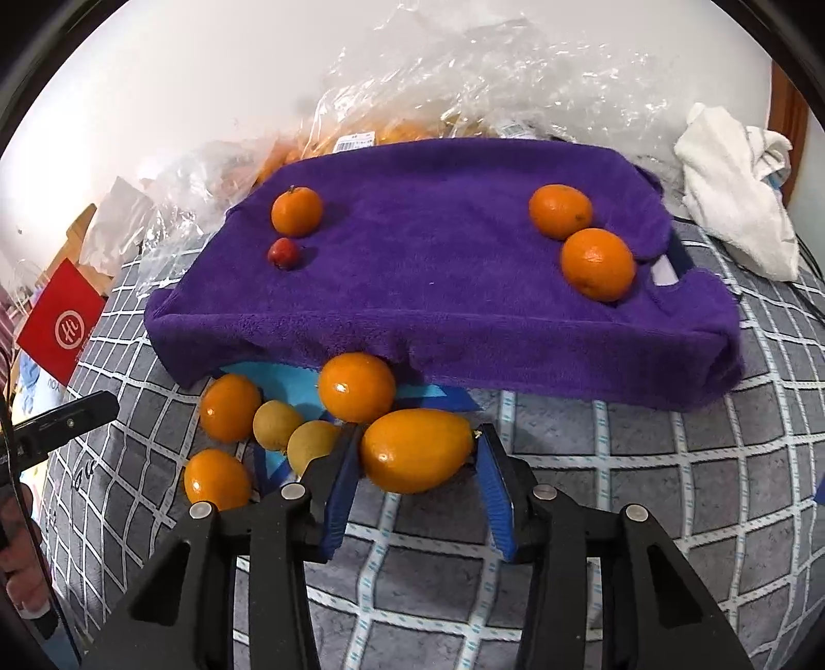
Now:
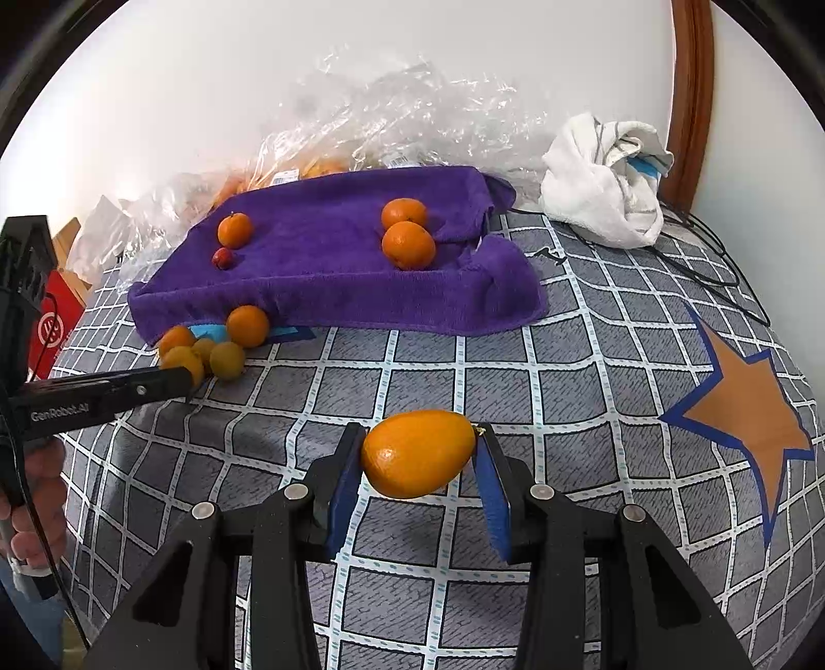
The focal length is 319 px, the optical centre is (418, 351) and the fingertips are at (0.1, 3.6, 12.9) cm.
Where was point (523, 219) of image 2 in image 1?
[681, 229]
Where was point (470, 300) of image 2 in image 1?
[707, 370]
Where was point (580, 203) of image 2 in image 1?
[748, 226]
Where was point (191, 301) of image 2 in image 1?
[251, 338]
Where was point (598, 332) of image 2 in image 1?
[789, 404]
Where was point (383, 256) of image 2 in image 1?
[558, 275]
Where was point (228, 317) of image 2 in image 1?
[322, 370]
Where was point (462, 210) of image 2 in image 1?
[621, 210]
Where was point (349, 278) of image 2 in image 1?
[554, 328]
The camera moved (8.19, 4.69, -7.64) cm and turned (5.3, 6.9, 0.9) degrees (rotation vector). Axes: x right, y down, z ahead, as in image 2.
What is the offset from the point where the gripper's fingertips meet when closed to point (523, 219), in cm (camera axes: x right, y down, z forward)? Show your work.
Same point in image 1: (681, 229)
Lens distortion: too large to triangulate
Depth by eye: about 28.1 cm
Right of the camera: about 10.3 cm
Down from the camera: about -12.9 cm
From the fingertips = (right, down, depth) - fingertips = (10.3, -12.9, 28.1) - (0.1, 3.6, 12.9) = (10.2, -16.5, 15.2) cm
Between the fingers? no
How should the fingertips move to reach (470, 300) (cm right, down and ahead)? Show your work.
Same point in image 1: (707, 370)
Lens distortion: too large to triangulate
Depth by eye: about 18.6 cm
Right of the camera = (x - centre x) * depth / focal length = (470 - 418) * 18.6 / 319 = 3.0 cm
Down from the camera = (y - centre y) * depth / focal length = (300 - 351) * 18.6 / 319 = -3.0 cm
From the fingertips = (right, down, depth) - fingertips = (3.0, -3.0, 18.6) - (0.1, 3.6, 12.9) = (2.9, -6.6, 5.7) cm
Between the fingers? no
